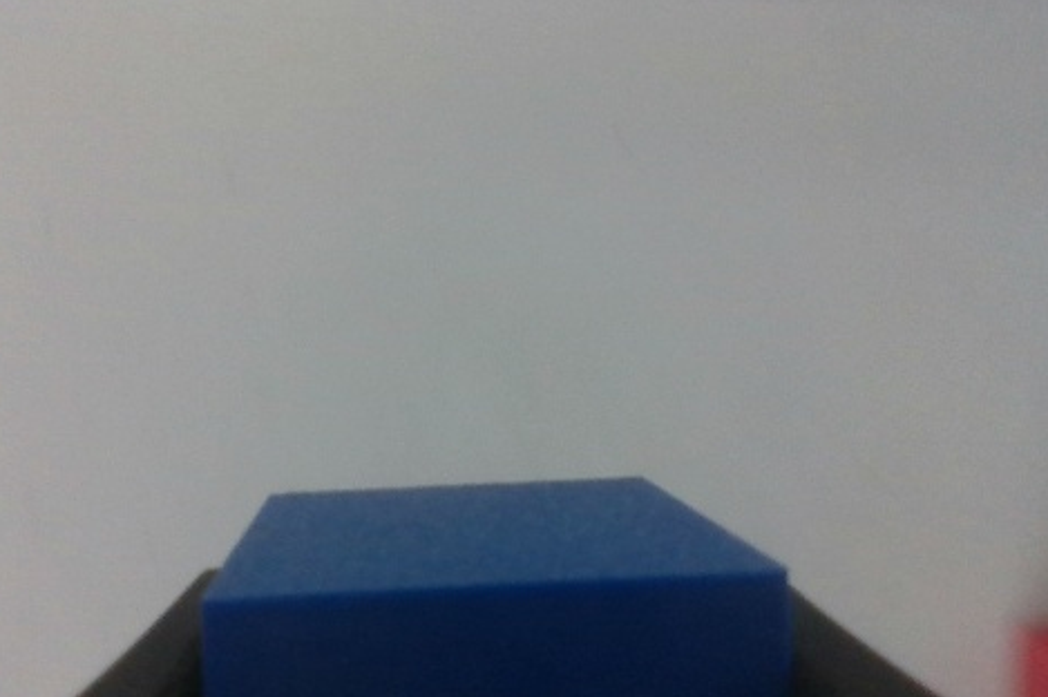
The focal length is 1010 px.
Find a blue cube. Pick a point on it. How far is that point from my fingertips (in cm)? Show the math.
Where the fingertips would meet: pixel (500, 632), depth ≈ 11.9 cm
Blue cube: pixel (474, 633), depth ≈ 9.9 cm
Ahead = object depth − fingertip depth = 9.9 − 11.9 = -2.0 cm
Right of the fingertips ≈ -0.3 cm
Down from the fingertips ≈ -0.5 cm
Total distance = √(ahead² + right² + down²) = √((-2.0)² + (-0.3)² + (-0.5)²) = 2.1 cm
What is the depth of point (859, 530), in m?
0.307
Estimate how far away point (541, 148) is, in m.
0.300
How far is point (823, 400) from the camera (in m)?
0.306
